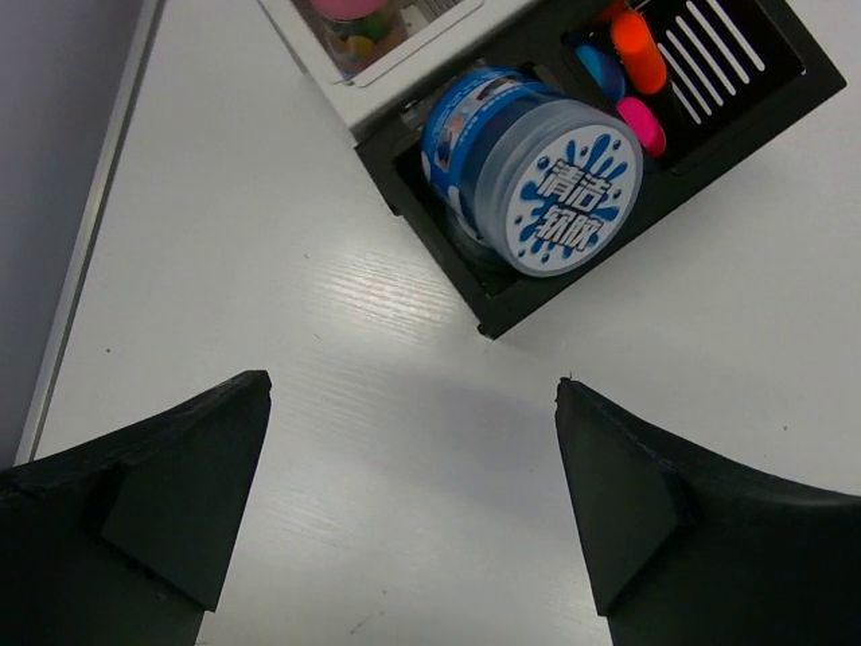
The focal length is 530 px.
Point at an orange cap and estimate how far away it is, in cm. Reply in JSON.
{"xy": [635, 46], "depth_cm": 24.0}
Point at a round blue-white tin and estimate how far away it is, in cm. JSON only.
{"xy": [545, 189], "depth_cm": 18.5}
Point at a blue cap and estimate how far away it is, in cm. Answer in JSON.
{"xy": [596, 67], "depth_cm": 24.3}
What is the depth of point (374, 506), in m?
0.365
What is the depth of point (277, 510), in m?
0.369
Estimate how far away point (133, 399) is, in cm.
37.4
